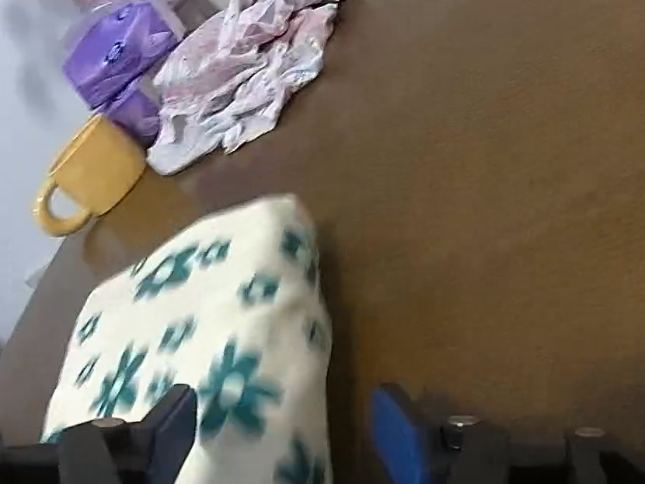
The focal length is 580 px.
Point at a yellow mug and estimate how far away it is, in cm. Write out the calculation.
Pixel: (102, 163)
Edge pixels: (44, 229), (127, 134)
Size in pixels = sqrt((127 - 44)^2 + (229 - 134)^2) = 126 px
Physical size: about 14.1 cm
Distance = focal length * physical size / size in pixels = 580 * 14.1 / 126 = 64.9 cm
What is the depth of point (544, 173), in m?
0.21
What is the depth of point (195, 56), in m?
0.55
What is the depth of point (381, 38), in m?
0.42
